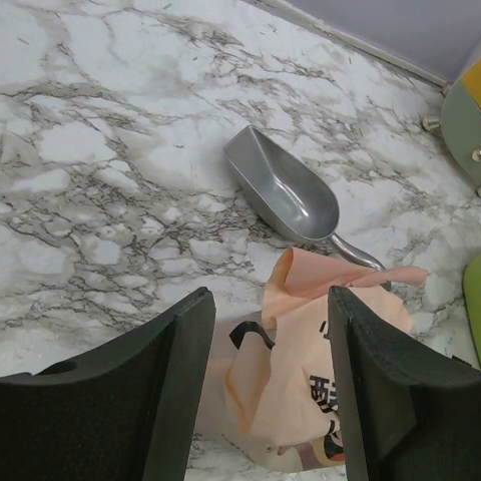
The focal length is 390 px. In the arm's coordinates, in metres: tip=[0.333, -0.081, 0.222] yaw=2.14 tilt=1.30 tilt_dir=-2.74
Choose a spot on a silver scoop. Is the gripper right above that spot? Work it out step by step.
Silver scoop: at (284, 190)
Spot straight below the gripper: (140, 351)
Offset right in the image ≈ 0.130 m
Offset up in the image ≈ 0.181 m
Image right, in the arm's axes = (cos(yaw), sin(yaw)) = (cos(2.14), sin(2.14)) = (-0.539, 0.842)
Image up, in the arm's axes = (-sin(yaw), cos(yaw)) = (-0.842, -0.539)
Move = offset right · image right + offset up · image up = 0.130 · (-0.539, 0.842) + 0.181 · (-0.842, -0.539) = (-0.222, 0.012) m
Target = tip + move = (0.333, -0.081) + (-0.222, 0.012) = (0.111, -0.069) m
Length of the move = √((-0.222)² + 0.012²) = 0.222 m
Lined up (within 0.02 m)? 0.222 ≥ 0.02, so no
